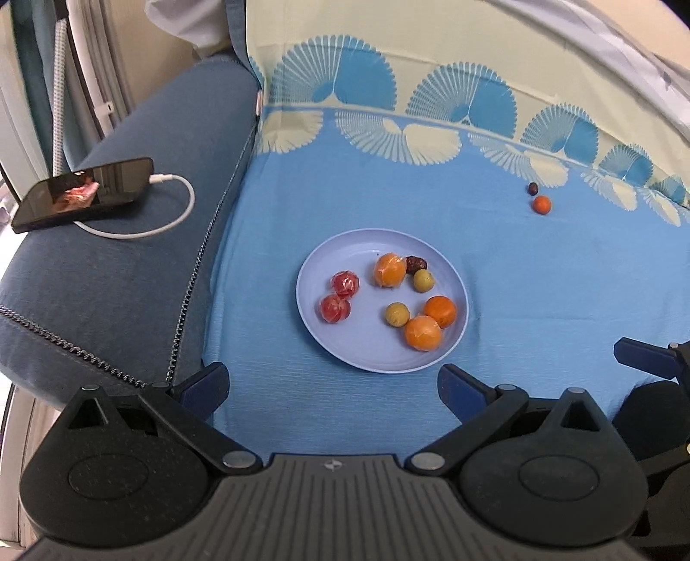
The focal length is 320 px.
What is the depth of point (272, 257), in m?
0.399
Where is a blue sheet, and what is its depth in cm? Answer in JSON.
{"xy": [593, 273], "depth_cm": 41.5}
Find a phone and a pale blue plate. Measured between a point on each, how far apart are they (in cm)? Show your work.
Phone: pixel (80, 195), depth ≈ 21.9 cm
Pale blue plate: pixel (362, 339), depth ≈ 33.7 cm
Offset across the image ≈ 30.1 cm
Depth offset = 33.7 - 21.9 = 11.8 cm
Distance = √(offset across the image² + depth offset²) = √(30.1² + 11.8²) = 32.3 cm
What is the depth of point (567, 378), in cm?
31.3
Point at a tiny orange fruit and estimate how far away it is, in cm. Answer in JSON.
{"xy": [439, 308], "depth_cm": 33.4}
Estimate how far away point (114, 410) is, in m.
0.071
